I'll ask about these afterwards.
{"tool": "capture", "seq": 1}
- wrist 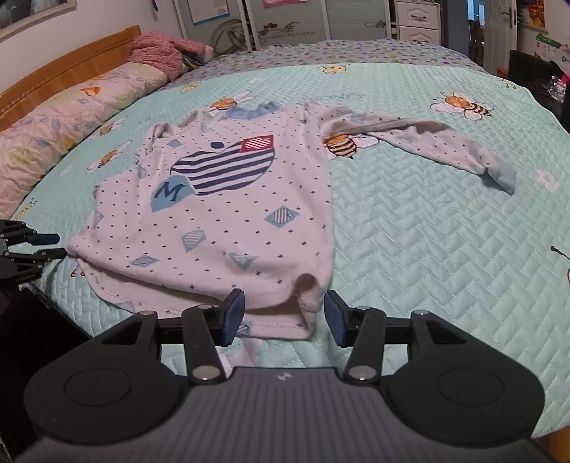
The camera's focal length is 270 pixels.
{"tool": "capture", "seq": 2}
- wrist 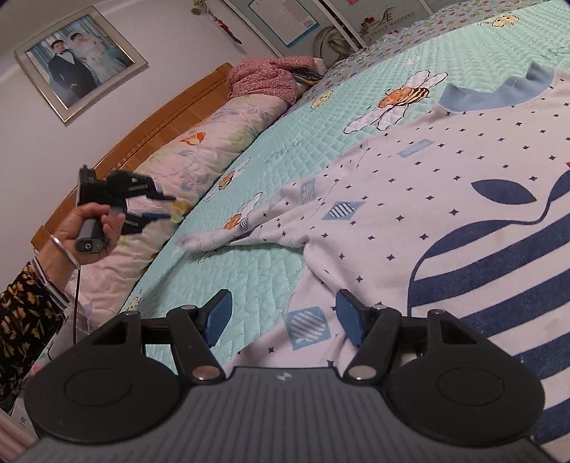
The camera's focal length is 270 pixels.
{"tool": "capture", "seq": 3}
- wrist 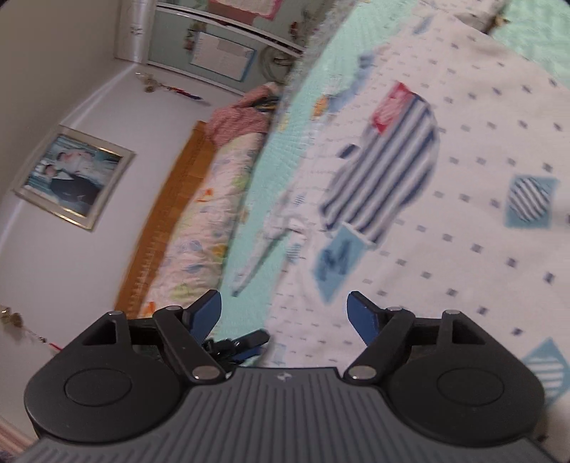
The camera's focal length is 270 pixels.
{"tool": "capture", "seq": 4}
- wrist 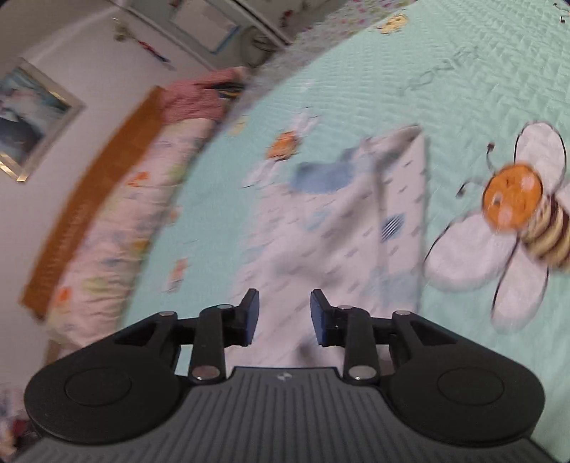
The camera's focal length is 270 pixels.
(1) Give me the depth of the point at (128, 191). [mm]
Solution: 935
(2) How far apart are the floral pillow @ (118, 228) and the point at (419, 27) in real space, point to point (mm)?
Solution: 1054
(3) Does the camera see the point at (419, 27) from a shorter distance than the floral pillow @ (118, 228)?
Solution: yes
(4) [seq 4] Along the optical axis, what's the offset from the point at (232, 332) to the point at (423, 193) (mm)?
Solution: 80
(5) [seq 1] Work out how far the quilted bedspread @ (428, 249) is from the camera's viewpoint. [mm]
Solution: 215
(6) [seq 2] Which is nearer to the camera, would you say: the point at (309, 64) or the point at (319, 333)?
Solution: point at (319, 333)
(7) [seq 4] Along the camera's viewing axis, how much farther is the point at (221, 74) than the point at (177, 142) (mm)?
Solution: 176
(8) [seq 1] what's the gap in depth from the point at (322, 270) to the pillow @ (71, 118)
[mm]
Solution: 525
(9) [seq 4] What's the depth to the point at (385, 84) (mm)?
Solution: 295
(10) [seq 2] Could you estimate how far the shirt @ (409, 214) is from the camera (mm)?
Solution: 156
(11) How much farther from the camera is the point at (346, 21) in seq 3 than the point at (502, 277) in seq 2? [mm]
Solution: 522
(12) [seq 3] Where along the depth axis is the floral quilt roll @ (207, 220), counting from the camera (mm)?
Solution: 1074
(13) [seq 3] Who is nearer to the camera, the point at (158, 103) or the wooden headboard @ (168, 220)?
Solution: wooden headboard @ (168, 220)
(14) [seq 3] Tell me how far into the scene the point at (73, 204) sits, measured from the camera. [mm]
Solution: 1470
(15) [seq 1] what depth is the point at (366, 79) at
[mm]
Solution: 610
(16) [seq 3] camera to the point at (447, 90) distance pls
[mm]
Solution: 149
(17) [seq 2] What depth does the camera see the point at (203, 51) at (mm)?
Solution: 1705
